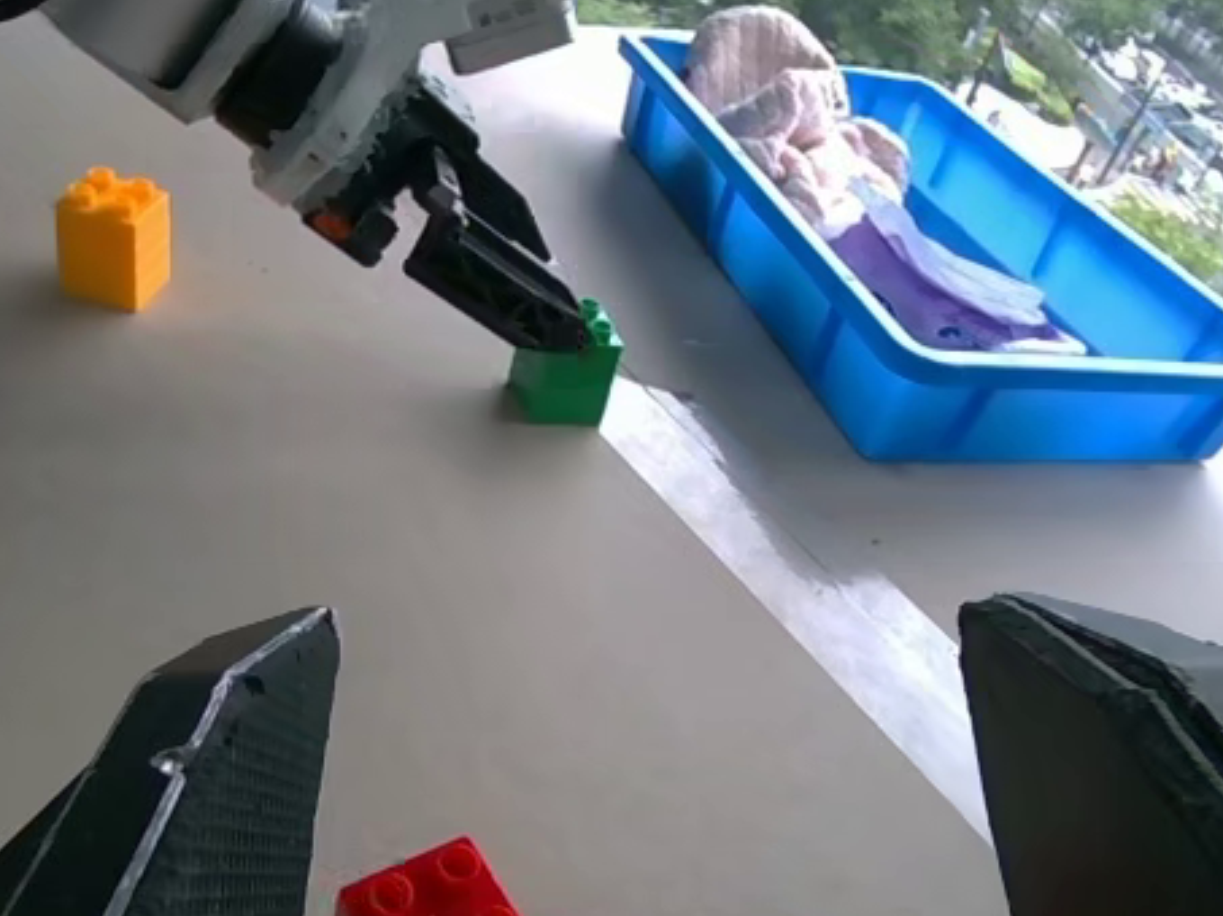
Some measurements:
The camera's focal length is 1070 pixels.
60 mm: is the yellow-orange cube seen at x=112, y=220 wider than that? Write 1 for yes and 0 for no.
0
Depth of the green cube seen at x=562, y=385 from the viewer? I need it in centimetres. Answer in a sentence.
From where the picture was taken, the green cube seen at x=562, y=385 is about 41 cm away.
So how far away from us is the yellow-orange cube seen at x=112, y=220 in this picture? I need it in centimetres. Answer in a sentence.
The estimated depth of the yellow-orange cube seen at x=112, y=220 from the camera is 38 cm.
